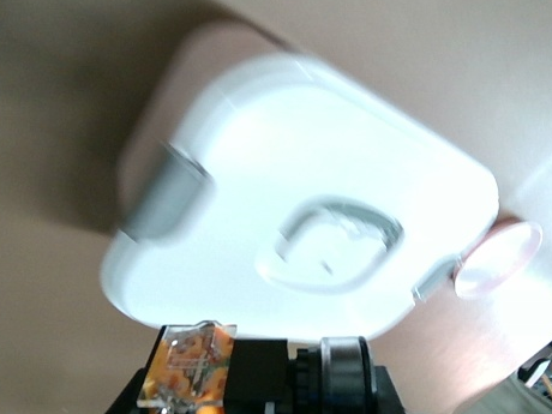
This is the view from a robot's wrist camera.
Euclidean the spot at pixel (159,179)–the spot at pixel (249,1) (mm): 194
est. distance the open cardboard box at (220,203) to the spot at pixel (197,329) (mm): open cardboard box not found
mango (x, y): no mango in this image
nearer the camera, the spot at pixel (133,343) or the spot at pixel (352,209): spot at pixel (352,209)
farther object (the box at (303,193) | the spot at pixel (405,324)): spot at pixel (405,324)
